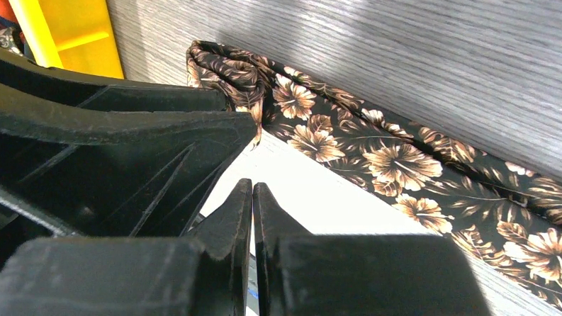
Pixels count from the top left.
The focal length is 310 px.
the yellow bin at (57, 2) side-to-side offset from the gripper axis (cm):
13 to the left
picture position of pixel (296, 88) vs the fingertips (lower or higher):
higher
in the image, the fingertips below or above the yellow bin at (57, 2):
below
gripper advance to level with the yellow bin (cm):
12
